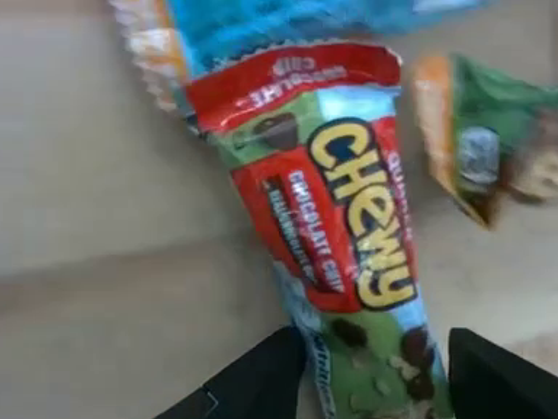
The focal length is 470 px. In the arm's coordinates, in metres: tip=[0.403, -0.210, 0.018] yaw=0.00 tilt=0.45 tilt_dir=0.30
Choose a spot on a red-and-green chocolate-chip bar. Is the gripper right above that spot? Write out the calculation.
Red-and-green chocolate-chip bar: at (348, 275)
Where the gripper would land: (372, 347)
Error right in the picture ~ -0.014 m
Error up in the picture ~ 0.022 m
Picture right, in the arm's axes = (cos(yaw), sin(yaw)) = (cos(0.00), sin(0.00)) = (1.000, 0.000)
Picture up, in the arm's axes = (-sin(yaw), cos(yaw)) = (0.000, 1.000)
Move = error right * picture right + error up * picture up = -0.014 * (1.000, 0.000) + 0.022 * (0.000, 1.000) = (-0.014, 0.022) m
New position = tip + move = (0.403, -0.210) + (-0.014, 0.022) = (0.389, -0.188) m
Length of the move = sqrt((-0.014)**2 + 0.022**2) = 0.026 m
Lined up (within 0.02 m)? 0.026 >= 0.02, so no
